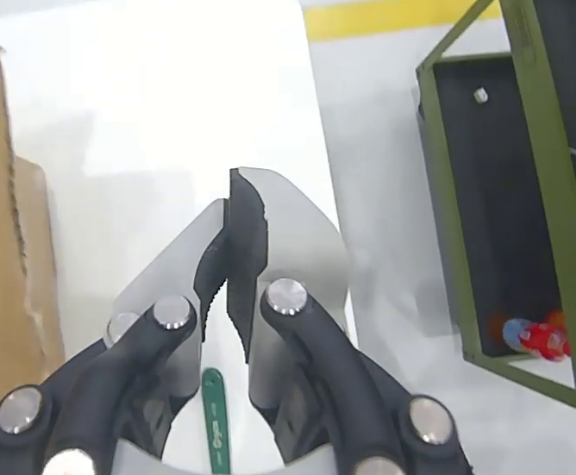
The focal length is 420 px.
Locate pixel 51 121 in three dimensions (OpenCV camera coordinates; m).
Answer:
(-0.246, -0.118, 0.392)

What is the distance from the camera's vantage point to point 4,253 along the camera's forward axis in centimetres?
20.1

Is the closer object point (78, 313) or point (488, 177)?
point (78, 313)

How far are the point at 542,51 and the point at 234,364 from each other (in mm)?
604

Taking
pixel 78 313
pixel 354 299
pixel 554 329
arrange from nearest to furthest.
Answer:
pixel 78 313
pixel 554 329
pixel 354 299

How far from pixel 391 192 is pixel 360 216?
10.3 centimetres

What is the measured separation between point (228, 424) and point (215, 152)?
262 millimetres

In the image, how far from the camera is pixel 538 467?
3.429 feet

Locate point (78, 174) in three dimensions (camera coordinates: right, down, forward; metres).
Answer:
(-0.214, -0.062, 0.393)

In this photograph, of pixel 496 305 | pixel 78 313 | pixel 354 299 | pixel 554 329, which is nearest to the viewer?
pixel 78 313

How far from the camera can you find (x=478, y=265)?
89.9 centimetres

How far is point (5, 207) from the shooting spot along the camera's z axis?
0.198 metres

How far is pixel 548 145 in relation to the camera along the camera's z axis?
616 millimetres

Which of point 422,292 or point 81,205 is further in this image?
point 422,292

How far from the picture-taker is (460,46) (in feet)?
3.616

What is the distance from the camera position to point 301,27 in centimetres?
42.0

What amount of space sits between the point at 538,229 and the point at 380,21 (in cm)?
64.7

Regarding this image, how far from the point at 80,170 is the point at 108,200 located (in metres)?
0.043

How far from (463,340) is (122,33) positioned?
0.839 metres

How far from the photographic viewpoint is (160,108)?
40.3cm

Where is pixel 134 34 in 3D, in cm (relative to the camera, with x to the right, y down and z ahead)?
(-16.2, -21.3, 40.2)

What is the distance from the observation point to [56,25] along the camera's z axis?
39.4 centimetres

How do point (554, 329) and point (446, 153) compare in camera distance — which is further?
point (446, 153)
